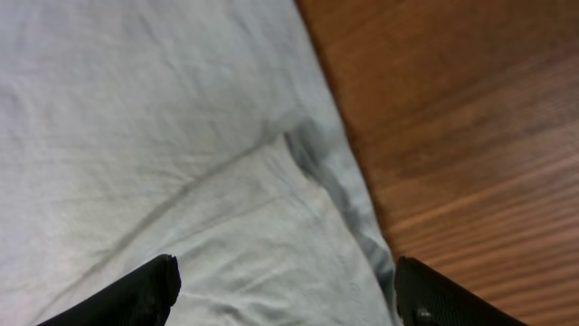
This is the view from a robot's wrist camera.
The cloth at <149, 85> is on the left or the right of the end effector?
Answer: Left.
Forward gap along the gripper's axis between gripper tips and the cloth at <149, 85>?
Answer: About 9.1 cm.
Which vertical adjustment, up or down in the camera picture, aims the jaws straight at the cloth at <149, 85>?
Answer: Up.
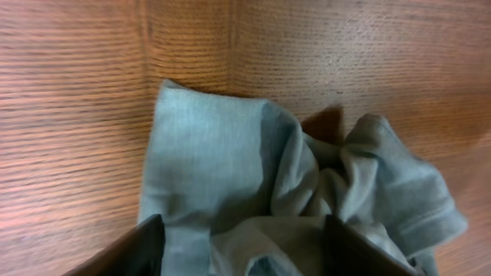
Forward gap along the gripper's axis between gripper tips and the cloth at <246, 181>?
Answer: About 3.0 cm.
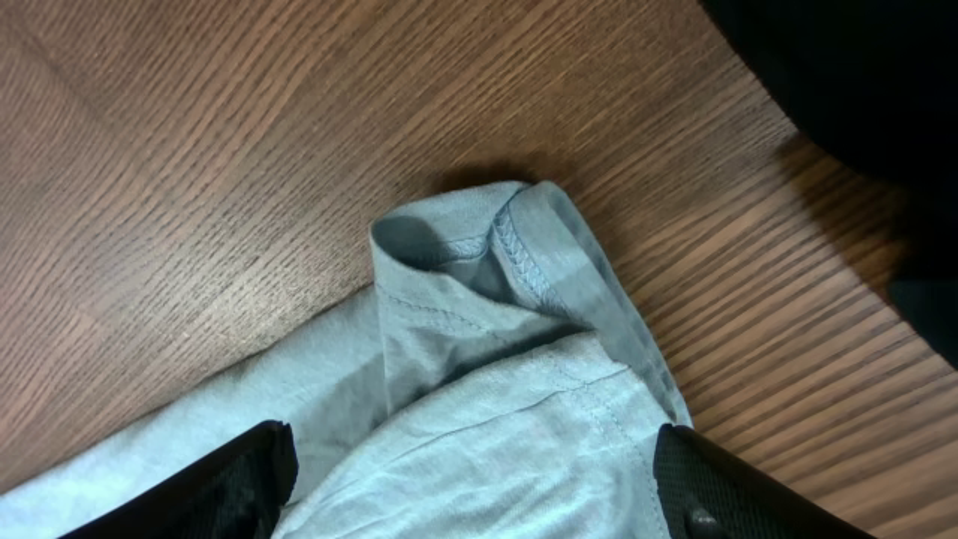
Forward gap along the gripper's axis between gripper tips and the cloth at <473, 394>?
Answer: About 6.3 cm.
